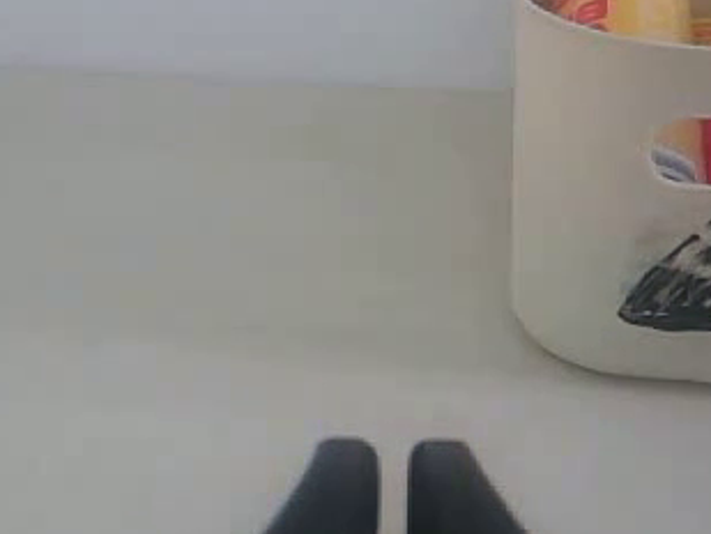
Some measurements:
Question: depth of the spot at pixel (353, 10)
Report lengths in inches.
Answer: 26.1 inches

Question: Roughly how far is the spot at pixel (113, 512) from the spot at pixel (576, 397) in the actual scene in inches?
Answer: 6.9 inches

Question: Tell me: the spot at pixel (406, 194) or the spot at pixel (180, 426), which is nearer the camera?
Answer: the spot at pixel (180, 426)

Question: Give me the depth of the spot at pixel (576, 397). Report lengths in inches.
Answer: 17.1 inches

Question: Say the depth of the spot at pixel (113, 512). Report lengths in inches.
Answer: 15.2 inches

